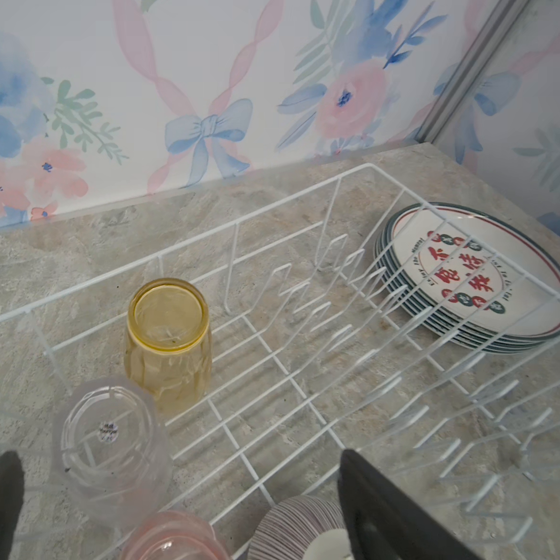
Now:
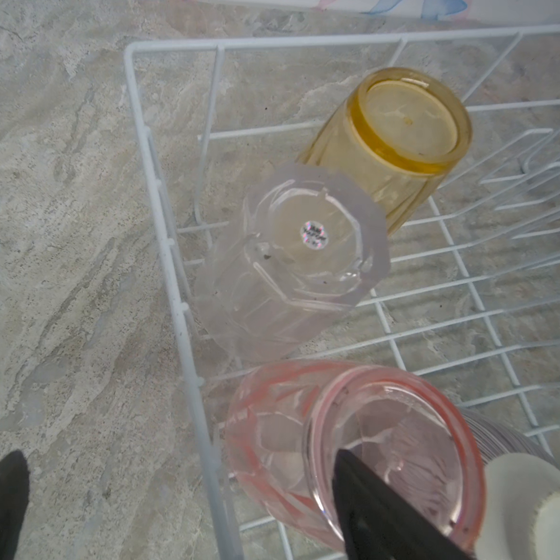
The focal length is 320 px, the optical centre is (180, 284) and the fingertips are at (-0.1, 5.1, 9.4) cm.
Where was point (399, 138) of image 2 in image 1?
[162, 331]
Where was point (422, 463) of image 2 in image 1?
out of view
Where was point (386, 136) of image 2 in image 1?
[153, 333]
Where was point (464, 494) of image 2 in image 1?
out of view
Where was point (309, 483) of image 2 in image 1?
out of view
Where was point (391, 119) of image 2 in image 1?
[154, 320]
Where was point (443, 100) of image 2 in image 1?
[188, 288]
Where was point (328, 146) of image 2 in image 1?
[128, 341]
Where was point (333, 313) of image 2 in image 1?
[132, 488]
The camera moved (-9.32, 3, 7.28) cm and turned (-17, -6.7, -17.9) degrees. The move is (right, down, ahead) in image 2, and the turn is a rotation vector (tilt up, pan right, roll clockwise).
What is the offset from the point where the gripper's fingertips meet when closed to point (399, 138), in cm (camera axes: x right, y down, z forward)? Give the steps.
Match in image 1: (162, 331)
Lens distortion: small
Without the rotation = (162, 331) rotated by (17, 6.7, 17.9) degrees = (200, 235)
Disparity in x = 200 - 399 = -199 px
Pixels from centre = 200 - 180 = 20 px
Depth = (focal length · move right - pixels from centre · move ahead) / disparity = (320 · (-9.32) - 20 · 7.28) / (-199) = (-2982.4 - 145.6) / (-199) = -3128 / (-199) = 15.7 cm
Right of the camera ≈ 10.8 cm
Down from the camera ≈ -6.7 cm
Offset = (right, down, depth) - fingertips = (10.8, -6.7, 15.7) - (-0.1, 5.1, 9.4) = (10.9, -11.8, 6.3) cm
Between the fingers? no
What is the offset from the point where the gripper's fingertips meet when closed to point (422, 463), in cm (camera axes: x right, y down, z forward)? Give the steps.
Match in image 1: out of view, so can't triangulate
Depth ≈ 11.5 cm
Right of the camera ≈ 8.7 cm
Down from the camera ≈ 6.0 cm
Offset = (right, down, depth) - fingertips = (8.7, 6.0, 11.5) - (-0.1, 5.1, 9.4) = (8.8, 0.9, 2.1) cm
Between the fingers? no
